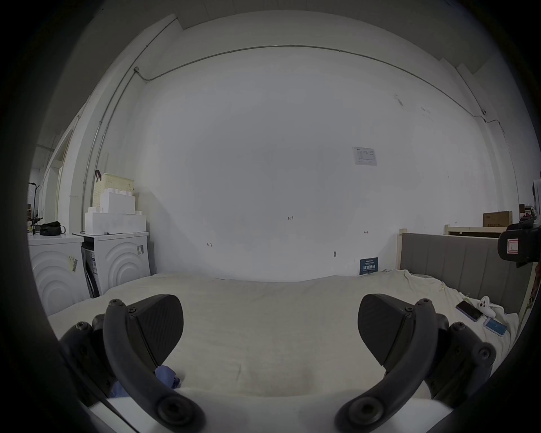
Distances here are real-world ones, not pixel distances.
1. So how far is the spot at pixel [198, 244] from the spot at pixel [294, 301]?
2.9 feet
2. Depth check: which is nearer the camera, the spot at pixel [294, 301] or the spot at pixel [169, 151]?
the spot at pixel [294, 301]
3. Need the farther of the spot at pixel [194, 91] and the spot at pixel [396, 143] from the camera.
the spot at pixel [194, 91]
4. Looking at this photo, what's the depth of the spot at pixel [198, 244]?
4.0 feet
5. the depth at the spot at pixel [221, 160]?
4.0 feet
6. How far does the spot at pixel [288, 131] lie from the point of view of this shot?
3.9 feet
